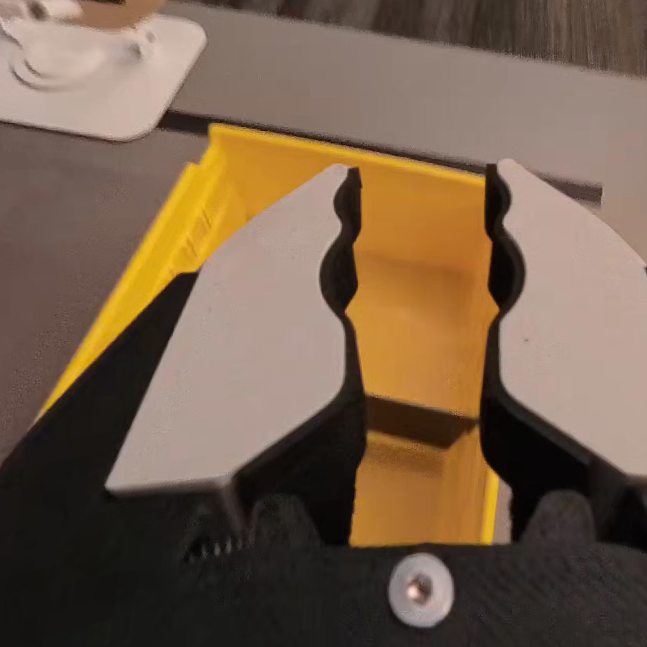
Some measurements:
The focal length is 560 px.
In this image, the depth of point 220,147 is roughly 379 mm.
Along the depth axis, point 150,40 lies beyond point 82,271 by 95 mm.
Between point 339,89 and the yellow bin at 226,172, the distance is 189 mm.
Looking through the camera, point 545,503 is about 63 mm away.
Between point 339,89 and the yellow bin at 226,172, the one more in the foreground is the yellow bin at 226,172.
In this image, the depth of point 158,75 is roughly 532 mm.
